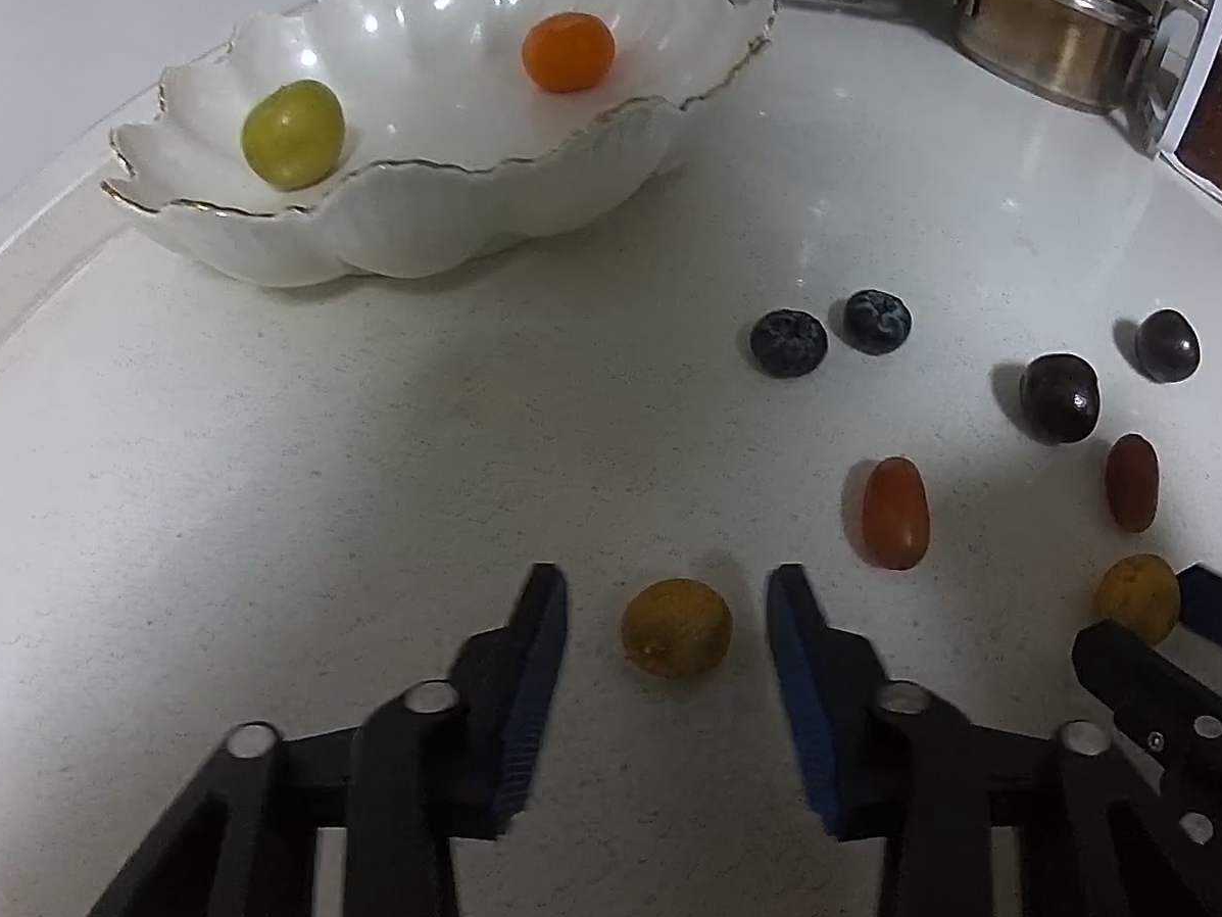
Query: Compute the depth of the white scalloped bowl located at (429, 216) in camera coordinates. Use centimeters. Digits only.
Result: 14.7
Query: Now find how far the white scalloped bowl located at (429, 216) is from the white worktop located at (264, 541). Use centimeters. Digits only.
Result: 10.0
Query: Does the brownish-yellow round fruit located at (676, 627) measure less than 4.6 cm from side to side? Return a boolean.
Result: true
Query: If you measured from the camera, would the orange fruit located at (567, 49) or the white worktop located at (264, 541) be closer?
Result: white worktop
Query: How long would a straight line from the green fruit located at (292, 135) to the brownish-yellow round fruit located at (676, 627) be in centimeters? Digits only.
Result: 23.6
